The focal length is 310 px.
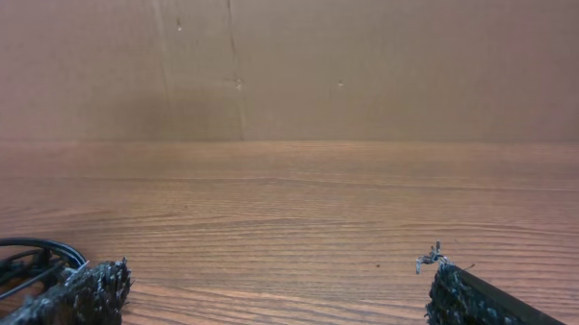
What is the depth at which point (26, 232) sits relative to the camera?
40.0 cm

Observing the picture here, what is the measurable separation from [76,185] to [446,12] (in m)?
0.67

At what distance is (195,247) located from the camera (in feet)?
1.19

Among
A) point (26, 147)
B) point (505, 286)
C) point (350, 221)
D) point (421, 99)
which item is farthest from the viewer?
point (26, 147)

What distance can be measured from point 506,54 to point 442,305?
570 millimetres

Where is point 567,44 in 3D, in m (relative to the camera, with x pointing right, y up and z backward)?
(0.437, 0.186, -0.499)

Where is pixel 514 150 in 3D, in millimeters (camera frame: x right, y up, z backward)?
(390, 21, -545)

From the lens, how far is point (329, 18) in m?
0.53

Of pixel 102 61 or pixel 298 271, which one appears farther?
pixel 102 61

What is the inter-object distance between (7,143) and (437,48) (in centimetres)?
92.6

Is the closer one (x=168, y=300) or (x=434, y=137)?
(x=168, y=300)

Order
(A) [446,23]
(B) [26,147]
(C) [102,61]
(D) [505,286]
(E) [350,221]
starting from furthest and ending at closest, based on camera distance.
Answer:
(B) [26,147] > (C) [102,61] > (A) [446,23] > (E) [350,221] > (D) [505,286]

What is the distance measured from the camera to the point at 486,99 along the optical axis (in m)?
0.55

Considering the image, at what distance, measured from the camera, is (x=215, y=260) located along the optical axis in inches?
13.49

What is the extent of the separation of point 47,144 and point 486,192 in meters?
0.85

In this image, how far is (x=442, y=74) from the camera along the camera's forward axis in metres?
0.54

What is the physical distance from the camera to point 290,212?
41.5 centimetres

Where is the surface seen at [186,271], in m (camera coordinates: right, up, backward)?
(-0.110, -0.117, -0.330)

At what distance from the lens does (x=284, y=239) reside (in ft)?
1.20

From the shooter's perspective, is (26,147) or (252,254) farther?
(26,147)

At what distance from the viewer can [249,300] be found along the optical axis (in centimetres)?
29.4

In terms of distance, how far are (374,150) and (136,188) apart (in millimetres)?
409

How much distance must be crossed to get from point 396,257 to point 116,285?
30.4cm
